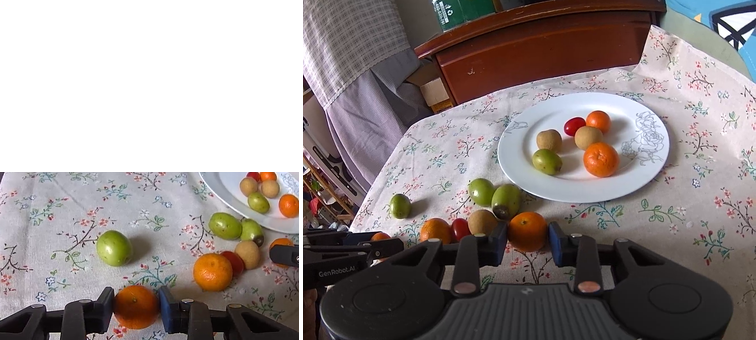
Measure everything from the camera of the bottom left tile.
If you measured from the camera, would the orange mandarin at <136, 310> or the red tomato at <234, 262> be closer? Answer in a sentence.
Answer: It looks like the orange mandarin is nearer.
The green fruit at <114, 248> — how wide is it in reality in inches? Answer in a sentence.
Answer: I'd put it at 1.3 in.
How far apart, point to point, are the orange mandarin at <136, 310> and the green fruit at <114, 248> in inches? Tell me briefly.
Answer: 2.5 in
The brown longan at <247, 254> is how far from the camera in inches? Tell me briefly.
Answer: 7.5 in.
